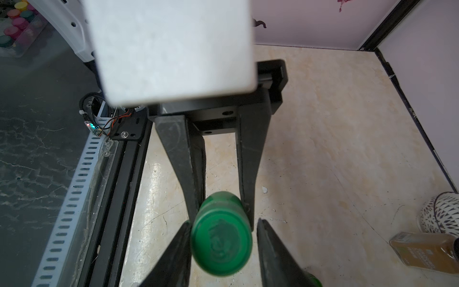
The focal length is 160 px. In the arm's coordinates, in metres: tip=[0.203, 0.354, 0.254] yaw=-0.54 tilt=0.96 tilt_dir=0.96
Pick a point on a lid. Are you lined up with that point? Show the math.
Lid: pixel (221, 245)
Where the gripper would land if lowered vertically: (224, 229)
Error right in the image ≈ -0.003 m
Error up in the image ≈ -0.007 m
Image right, in the arm's axes = (cos(yaw), sin(yaw)) = (cos(-0.54), sin(-0.54)) = (0.858, -0.514)
Image up, in the arm's axes = (-sin(yaw), cos(yaw)) = (0.514, 0.858)
Move = error right × image right + error up × image up = -0.003 × (0.858, -0.514) + (-0.007) × (0.514, 0.858) = (-0.006, -0.004) m
Target = tip + move = (0.203, 0.354) + (-0.006, -0.004) = (0.197, 0.350) m
Length of the move = √((-0.006)² + (-0.004)²) = 0.007 m
Lined up (within 0.02 m)? 0.007 < 0.02, so yes
